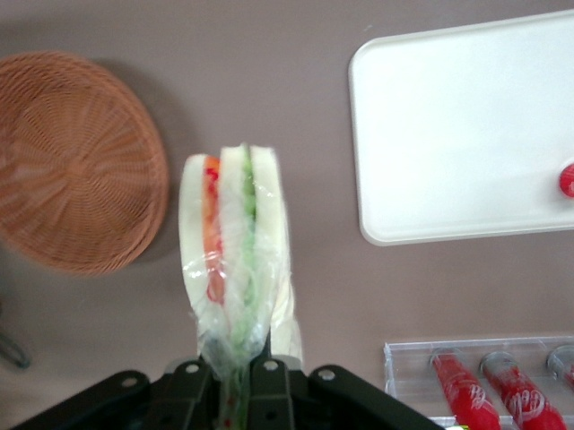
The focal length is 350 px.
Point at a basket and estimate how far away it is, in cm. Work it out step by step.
Pixel: (84, 181)
Endpoints: (84, 59), (84, 273)
Span in pixels = 273 - 59 = 214 px
True span: about 28.8 cm
Distance = focal length * true span / span in pixels = 350 * 28.8 / 214 = 47.1 cm
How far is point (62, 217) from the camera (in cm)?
52.0
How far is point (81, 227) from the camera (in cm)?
52.2
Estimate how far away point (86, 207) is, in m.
0.51
